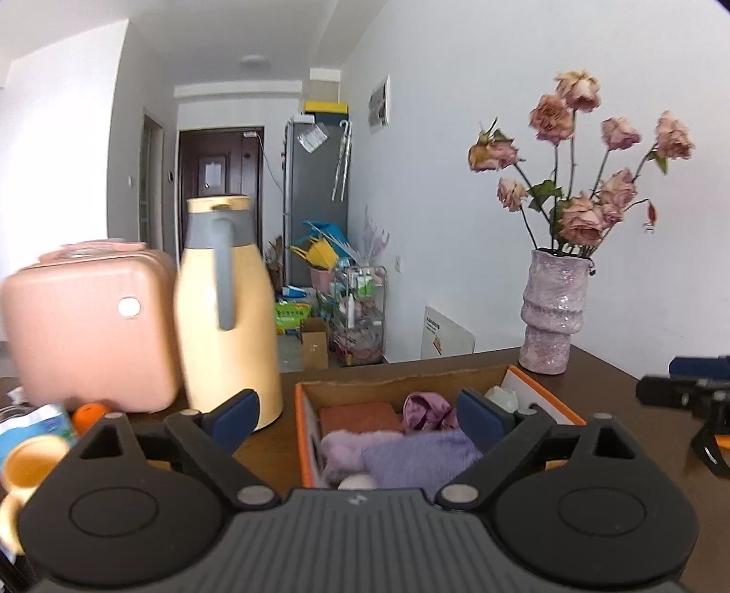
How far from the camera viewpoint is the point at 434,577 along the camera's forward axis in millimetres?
36

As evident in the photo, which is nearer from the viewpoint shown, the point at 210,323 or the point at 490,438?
the point at 490,438

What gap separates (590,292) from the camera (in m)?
0.738

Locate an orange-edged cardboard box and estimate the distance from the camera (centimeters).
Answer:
(306,435), 34.3 centimeters

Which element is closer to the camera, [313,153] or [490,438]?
[490,438]

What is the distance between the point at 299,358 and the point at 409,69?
1975 millimetres

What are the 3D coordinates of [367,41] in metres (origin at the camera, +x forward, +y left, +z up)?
(2.269, -0.032, 2.059)

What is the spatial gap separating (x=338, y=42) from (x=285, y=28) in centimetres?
50.3

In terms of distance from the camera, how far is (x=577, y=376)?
2.021 feet

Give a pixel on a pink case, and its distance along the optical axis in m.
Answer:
(85, 327), 0.364 m

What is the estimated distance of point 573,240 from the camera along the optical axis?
0.452 meters

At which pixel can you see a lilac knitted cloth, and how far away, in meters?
(418,454), 0.324 meters

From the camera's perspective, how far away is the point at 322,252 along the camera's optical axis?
265.4 centimetres

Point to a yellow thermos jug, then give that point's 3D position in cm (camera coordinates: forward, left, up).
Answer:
[226,311], at (36.9, 15.4, -1.6)

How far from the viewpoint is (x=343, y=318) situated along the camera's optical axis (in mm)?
2246

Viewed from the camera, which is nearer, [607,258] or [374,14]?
[607,258]

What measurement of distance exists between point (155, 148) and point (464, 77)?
3521 millimetres

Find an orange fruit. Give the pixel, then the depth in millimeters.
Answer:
(87, 412), 341 millimeters

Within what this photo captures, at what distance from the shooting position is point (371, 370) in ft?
2.083

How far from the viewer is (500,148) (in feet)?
1.308

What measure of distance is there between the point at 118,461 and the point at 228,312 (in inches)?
13.04

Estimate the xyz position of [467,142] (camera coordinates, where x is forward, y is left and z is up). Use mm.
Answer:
(1233, -402, 604)

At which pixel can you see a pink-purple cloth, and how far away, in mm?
(428,410), 443 mm
